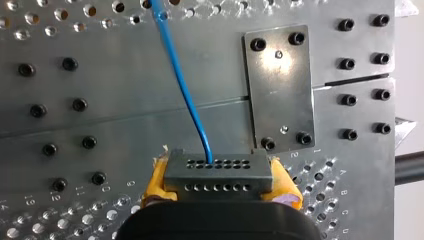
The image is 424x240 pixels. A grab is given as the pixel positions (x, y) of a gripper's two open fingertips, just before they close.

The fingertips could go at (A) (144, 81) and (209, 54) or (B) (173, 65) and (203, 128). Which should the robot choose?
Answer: B

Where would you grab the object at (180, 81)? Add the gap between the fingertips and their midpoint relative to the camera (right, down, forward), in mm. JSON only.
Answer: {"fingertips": [[153, 104], [218, 82]], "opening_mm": 45, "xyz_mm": [-18, -23, 197]}

